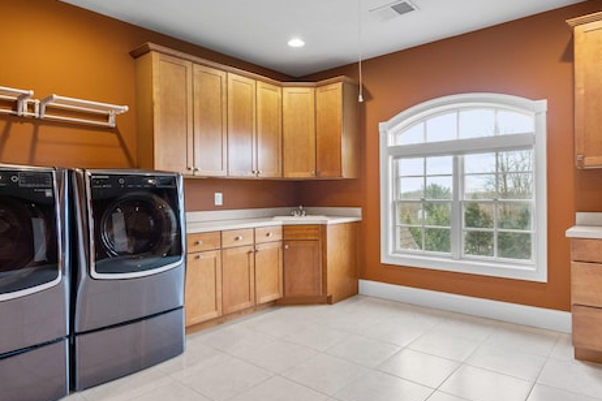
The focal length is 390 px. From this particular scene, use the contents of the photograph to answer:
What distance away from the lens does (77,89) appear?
3170 millimetres

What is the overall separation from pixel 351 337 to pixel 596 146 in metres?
2.38

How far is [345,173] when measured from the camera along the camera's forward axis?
436cm

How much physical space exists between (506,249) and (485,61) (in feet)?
5.85

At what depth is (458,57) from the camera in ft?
12.0

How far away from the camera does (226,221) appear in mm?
4187

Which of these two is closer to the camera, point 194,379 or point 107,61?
point 194,379

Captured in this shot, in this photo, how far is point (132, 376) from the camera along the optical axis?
2.73m

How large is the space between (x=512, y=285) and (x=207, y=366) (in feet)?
8.76

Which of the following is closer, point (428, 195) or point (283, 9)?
point (283, 9)

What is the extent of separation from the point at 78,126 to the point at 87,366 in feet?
5.90

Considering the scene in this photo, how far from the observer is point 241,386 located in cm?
252

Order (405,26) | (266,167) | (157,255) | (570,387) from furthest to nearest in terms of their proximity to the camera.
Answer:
(266,167)
(405,26)
(157,255)
(570,387)

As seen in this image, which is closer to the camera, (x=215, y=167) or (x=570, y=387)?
(x=570, y=387)

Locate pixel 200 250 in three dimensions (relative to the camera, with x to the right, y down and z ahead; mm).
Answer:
(-864, 428, 3435)

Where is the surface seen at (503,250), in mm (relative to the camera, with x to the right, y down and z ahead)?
(1927, 472, 3556)

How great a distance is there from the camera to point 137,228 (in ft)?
9.27

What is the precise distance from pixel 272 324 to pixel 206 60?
2.58 m

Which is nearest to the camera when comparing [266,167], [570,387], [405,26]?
[570,387]

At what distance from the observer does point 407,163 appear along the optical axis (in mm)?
4214

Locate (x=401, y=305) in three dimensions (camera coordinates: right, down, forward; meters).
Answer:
(1.08, 1.10, 4.06)

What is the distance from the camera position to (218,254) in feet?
11.8

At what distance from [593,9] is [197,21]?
10.9 ft
